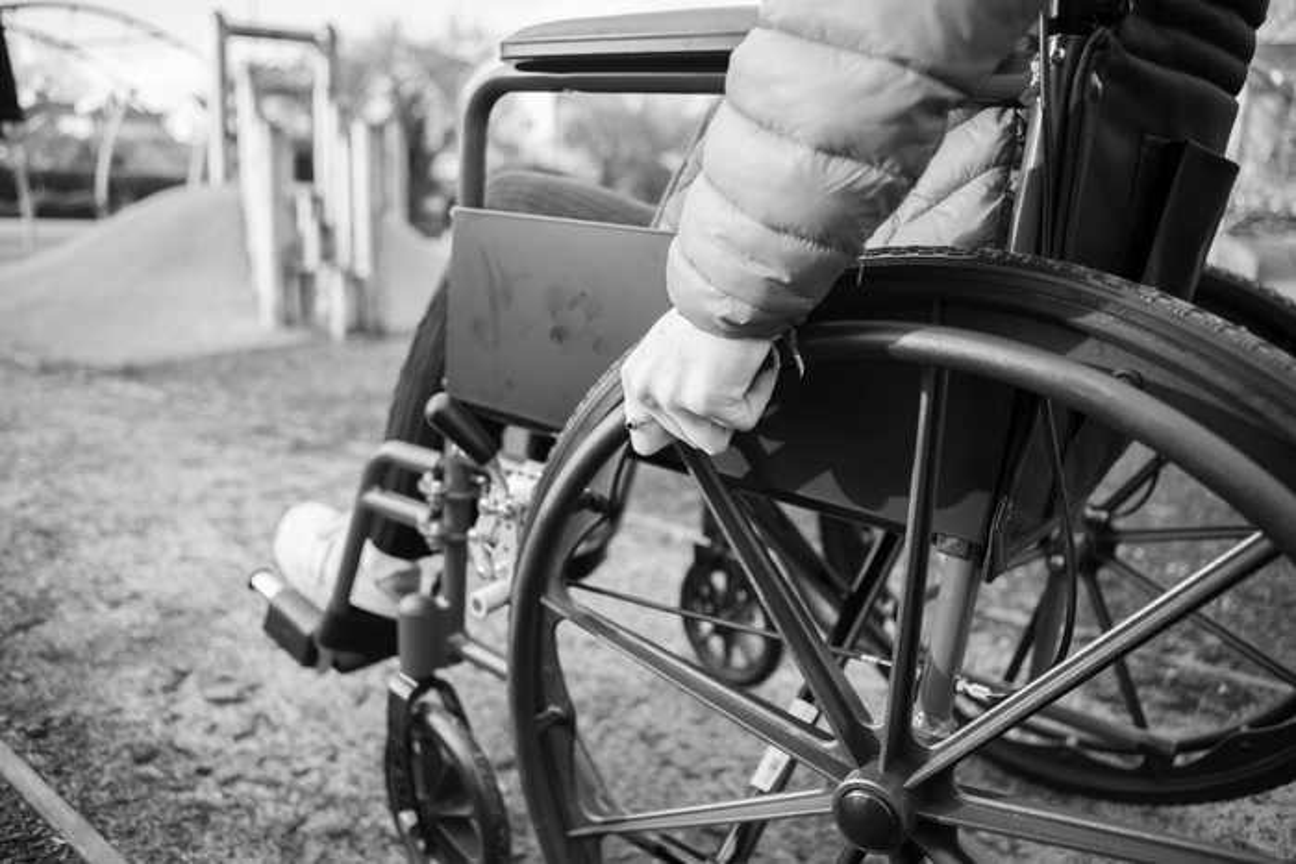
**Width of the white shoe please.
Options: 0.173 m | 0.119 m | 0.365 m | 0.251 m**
0.119 m

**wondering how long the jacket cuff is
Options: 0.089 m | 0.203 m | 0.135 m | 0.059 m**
0.089 m

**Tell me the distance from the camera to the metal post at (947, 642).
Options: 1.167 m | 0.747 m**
1.167 m

